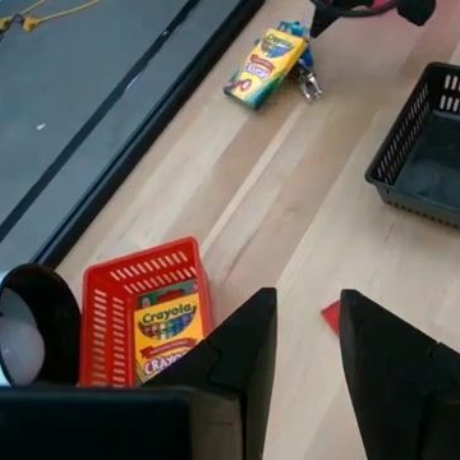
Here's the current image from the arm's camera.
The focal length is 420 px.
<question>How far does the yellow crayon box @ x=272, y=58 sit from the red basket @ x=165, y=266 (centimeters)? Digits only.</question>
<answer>29.4</answer>
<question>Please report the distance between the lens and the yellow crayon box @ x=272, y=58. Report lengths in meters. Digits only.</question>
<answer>0.510</answer>
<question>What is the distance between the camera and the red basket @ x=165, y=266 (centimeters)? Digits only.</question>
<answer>39.3</answer>
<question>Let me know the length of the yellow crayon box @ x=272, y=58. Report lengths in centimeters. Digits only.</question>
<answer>10.2</answer>
